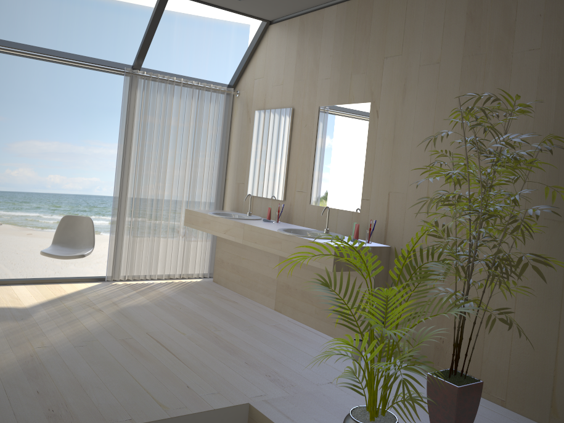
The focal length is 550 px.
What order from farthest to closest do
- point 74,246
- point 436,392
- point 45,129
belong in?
point 45,129 > point 74,246 > point 436,392

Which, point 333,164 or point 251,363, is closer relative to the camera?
point 251,363

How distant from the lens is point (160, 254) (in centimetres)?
568

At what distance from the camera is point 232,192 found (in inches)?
234

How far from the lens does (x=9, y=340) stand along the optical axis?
11.7ft

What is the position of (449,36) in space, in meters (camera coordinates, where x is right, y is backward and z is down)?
(1.13, -3.60, -1.18)

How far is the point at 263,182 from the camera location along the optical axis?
5.39 meters

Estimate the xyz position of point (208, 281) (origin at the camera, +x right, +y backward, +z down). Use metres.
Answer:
(-0.79, -5.93, 0.75)

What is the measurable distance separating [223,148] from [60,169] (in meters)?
10.2

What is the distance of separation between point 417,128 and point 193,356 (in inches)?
85.1

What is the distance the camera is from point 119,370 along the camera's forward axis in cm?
323

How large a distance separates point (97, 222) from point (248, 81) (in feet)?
34.9

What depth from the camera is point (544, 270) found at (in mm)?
3021

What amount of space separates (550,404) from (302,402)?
134 cm

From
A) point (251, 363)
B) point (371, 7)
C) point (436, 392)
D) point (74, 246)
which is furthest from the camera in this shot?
point (74, 246)

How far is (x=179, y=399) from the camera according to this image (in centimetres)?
291

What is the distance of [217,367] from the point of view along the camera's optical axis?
342cm

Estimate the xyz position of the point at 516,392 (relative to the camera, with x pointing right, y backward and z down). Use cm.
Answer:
(134, -314, 103)

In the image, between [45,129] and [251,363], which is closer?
[251,363]

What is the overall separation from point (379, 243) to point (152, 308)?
1976 millimetres

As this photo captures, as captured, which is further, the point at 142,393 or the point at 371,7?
the point at 371,7

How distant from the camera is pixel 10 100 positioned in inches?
548

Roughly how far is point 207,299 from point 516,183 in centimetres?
301
